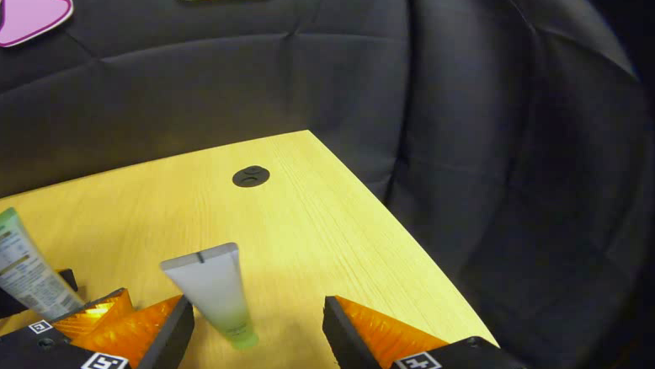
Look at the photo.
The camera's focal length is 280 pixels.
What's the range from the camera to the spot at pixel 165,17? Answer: ~272 mm.
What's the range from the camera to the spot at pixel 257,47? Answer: ~379 mm.
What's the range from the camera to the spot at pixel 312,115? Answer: ~516 mm.
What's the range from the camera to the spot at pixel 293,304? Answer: ~205 mm.
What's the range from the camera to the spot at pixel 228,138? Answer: ~468 mm.
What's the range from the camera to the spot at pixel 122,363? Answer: ~49 mm.
